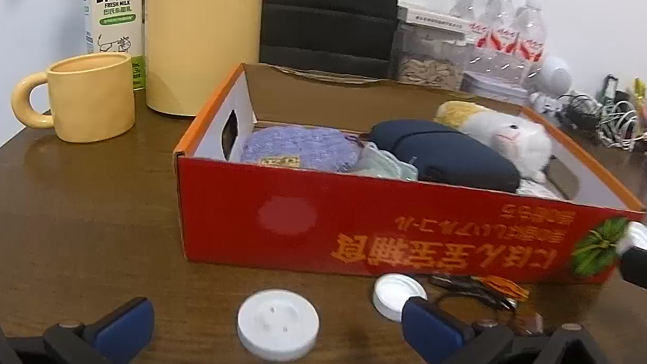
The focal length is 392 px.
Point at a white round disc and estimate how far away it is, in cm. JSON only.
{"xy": [279, 326], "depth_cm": 18.5}
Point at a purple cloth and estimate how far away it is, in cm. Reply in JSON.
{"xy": [302, 147], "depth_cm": 32.3}
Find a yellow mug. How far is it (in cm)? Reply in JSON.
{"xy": [93, 103], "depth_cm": 34.9}
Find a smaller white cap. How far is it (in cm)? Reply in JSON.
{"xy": [396, 292], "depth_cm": 20.9}
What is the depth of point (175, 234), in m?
0.254
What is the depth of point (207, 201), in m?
0.205
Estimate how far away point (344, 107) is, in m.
0.402
